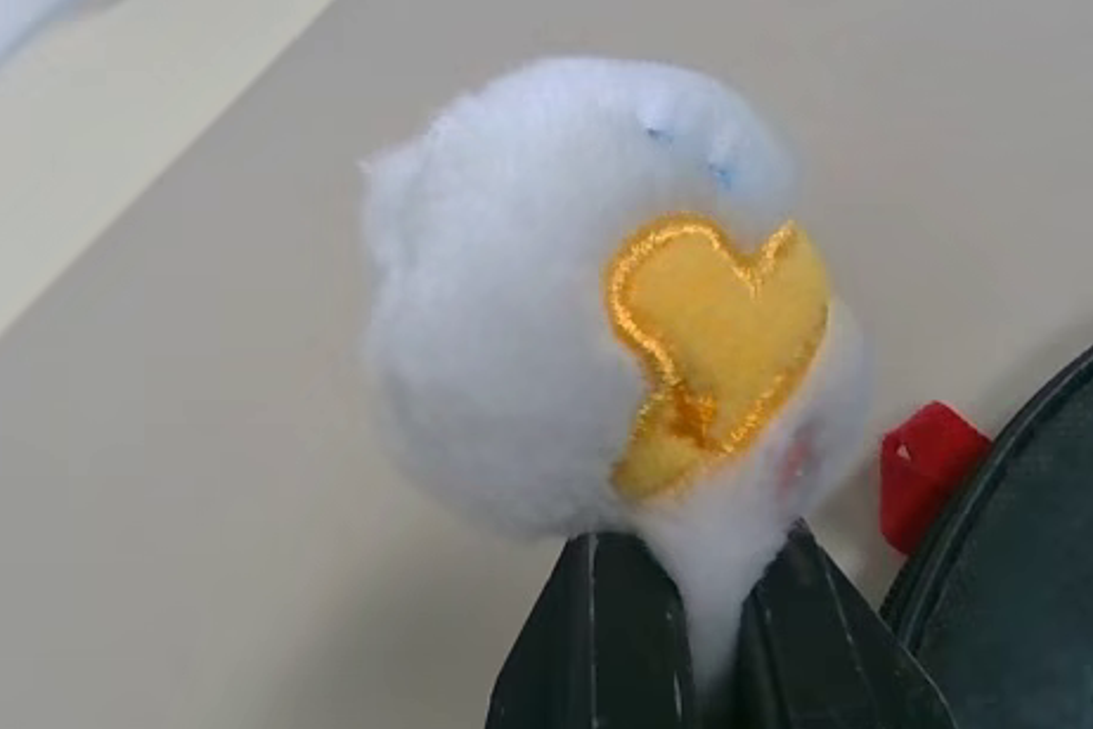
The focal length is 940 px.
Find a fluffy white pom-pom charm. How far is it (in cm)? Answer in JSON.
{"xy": [599, 297], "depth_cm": 7.6}
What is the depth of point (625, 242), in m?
0.076
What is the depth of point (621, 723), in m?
0.063
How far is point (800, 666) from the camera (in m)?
0.068
